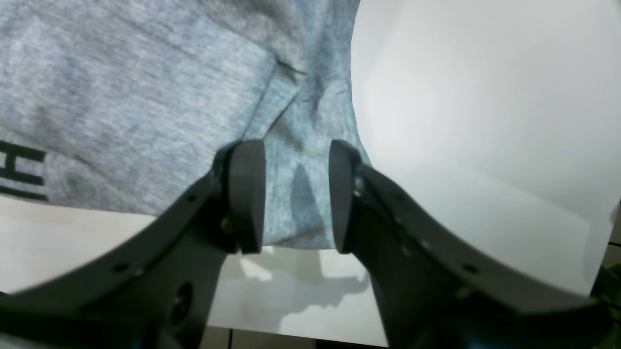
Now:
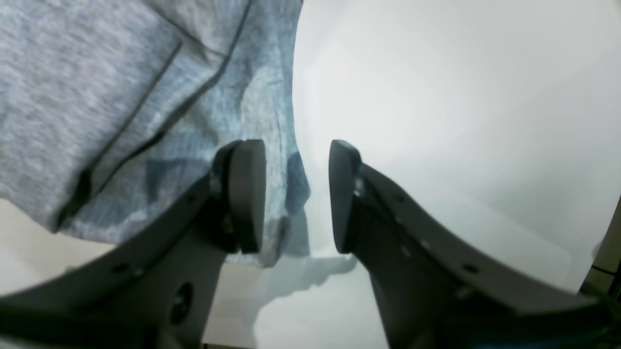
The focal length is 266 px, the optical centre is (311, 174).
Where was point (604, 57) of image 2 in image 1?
[575, 19]
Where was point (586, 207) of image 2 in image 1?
[591, 172]
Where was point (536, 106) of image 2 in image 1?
[512, 73]
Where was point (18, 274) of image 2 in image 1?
[41, 266]
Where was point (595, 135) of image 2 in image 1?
[583, 97]
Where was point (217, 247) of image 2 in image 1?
on the gripper
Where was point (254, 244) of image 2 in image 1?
on the gripper
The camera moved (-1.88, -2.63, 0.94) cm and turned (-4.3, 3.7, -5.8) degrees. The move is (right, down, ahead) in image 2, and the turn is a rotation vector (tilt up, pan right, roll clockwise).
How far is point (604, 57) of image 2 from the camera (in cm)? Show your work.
Match in image 1: (575, 19)
Lens distortion: too large to triangulate
Estimated depth: about 19.8 cm
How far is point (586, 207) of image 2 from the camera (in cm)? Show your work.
Match in image 1: (591, 172)
Lens distortion: small
Corrected for the turn = (591, 172) rotated by (4.3, -3.7, 5.8) degrees = (557, 179)
Parallax in x = 557 - 586 = -29 px
Pixels from centre = 557 - 311 = 246 px
Depth = (focal length * move right - pixels from centre * move ahead) / parallax = (266 * (-1.88) - 246 * 0.94) / (-29) = (-500.08 - 231.24) / (-29) = -731.32 / (-29) = 25.2 cm
